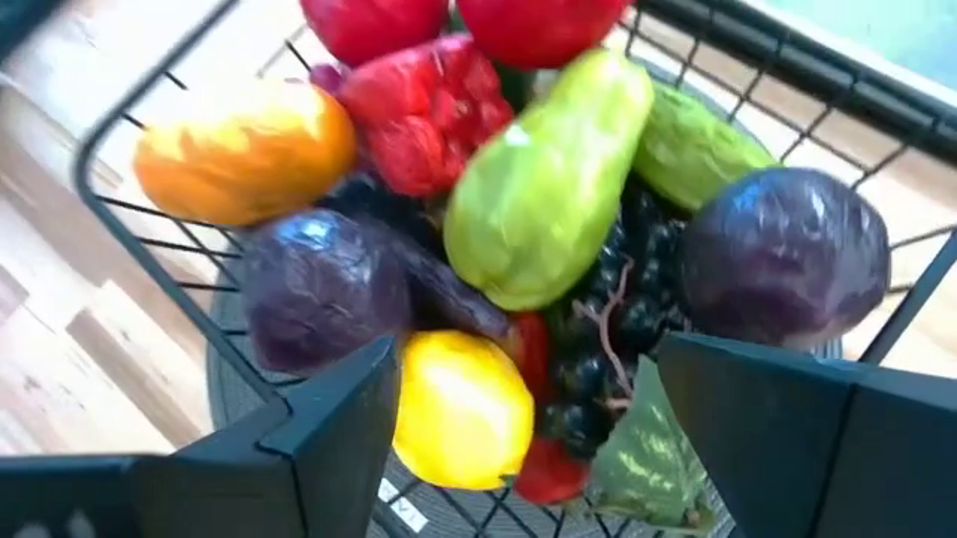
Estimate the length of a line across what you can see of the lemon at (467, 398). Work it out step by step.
Real size ≈ 5.4 cm
Opposite edges: (457, 487), (474, 337)
Size in pixels = sqrt((474 - 457)^2 + (487 - 337)^2) = 151 px
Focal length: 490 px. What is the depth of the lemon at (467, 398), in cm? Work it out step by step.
Depth = focal length * real size / size in pixels = 490 * 5.4 / 151 = 17.5 cm
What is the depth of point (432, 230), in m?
0.222
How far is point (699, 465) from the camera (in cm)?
15.2
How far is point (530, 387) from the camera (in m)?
0.206
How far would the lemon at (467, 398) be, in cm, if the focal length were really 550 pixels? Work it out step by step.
Depth = focal length * real size / size in pixels = 550 * 5.4 / 151 = 19.7 cm
